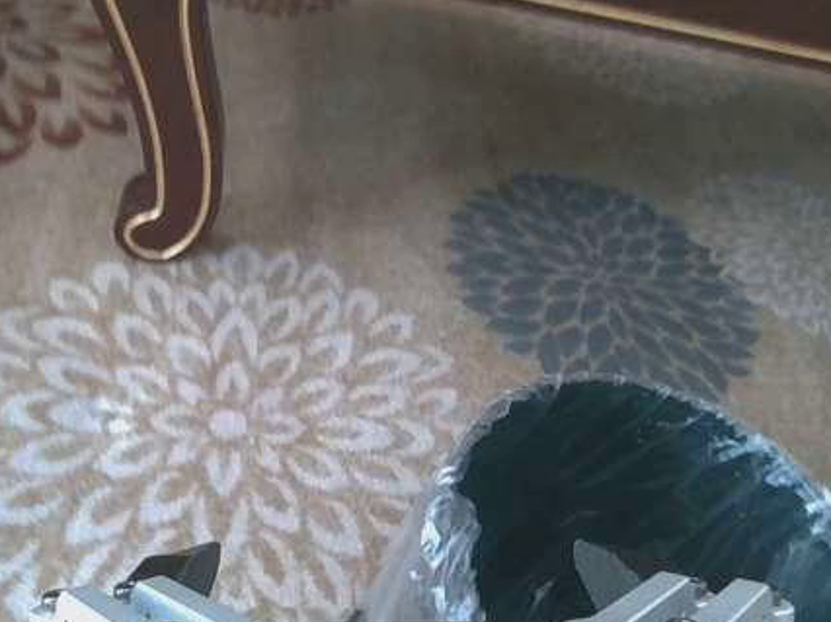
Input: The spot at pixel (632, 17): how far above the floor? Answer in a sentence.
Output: It's 0.31 m up.
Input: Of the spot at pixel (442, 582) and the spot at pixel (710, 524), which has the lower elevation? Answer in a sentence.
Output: The spot at pixel (710, 524) is lower.
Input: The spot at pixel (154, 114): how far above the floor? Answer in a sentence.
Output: Its height is 0.16 m.
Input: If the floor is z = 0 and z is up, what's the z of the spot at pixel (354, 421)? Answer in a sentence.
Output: Its height is 0.00 m.
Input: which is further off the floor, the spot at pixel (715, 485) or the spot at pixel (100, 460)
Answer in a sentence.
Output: It's the spot at pixel (715, 485).
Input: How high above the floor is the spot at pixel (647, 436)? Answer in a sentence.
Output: Its height is 0.23 m.
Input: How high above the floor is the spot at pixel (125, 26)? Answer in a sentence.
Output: It's 0.23 m up.
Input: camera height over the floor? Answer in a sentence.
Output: The camera is at 0.54 m.
